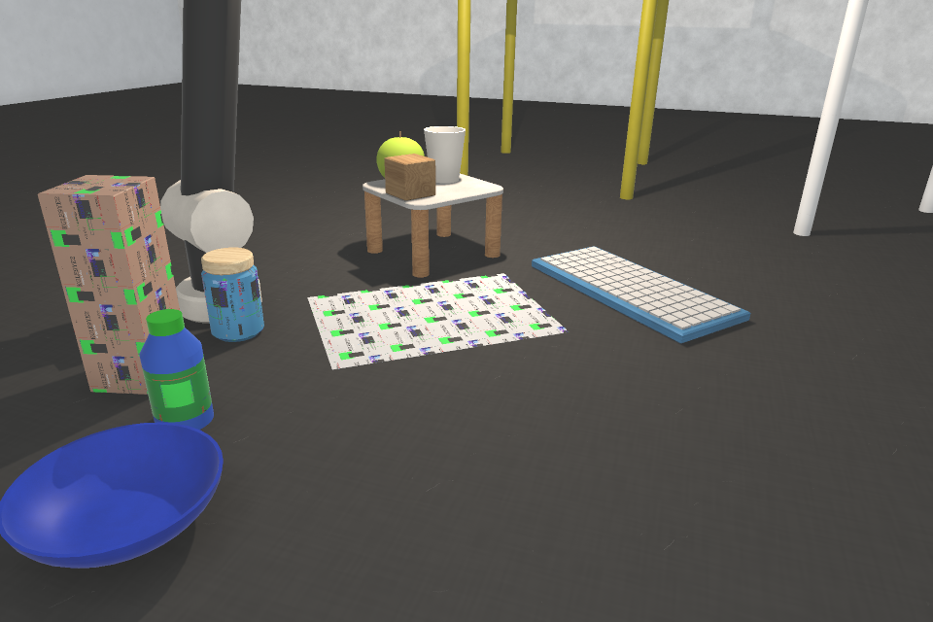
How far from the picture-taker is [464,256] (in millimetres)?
1059

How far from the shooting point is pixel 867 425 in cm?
63.7

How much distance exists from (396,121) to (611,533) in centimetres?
203.6

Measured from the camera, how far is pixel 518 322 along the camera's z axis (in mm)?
836

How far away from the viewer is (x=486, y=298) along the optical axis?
2.961 feet

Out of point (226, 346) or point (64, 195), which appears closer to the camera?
point (64, 195)

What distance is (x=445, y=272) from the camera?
0.991 meters

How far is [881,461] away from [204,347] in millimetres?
714

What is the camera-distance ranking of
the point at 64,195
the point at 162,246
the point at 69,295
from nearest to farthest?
the point at 64,195 < the point at 69,295 < the point at 162,246

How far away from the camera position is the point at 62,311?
0.845 m

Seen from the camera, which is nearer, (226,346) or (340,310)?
(226,346)

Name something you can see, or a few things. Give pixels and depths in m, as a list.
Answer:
- bottle (175,371): 0.579 m
- keyboard (642,293): 0.884 m

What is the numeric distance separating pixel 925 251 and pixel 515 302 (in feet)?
2.515

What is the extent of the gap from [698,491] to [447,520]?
21.4 centimetres

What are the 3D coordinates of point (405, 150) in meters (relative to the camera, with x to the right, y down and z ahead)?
(-0.093, -0.247, 0.991)

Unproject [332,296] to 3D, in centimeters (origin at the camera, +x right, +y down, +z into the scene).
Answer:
(-18.7, -2.0, 90.1)

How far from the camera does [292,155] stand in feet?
5.795

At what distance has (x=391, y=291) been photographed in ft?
3.026
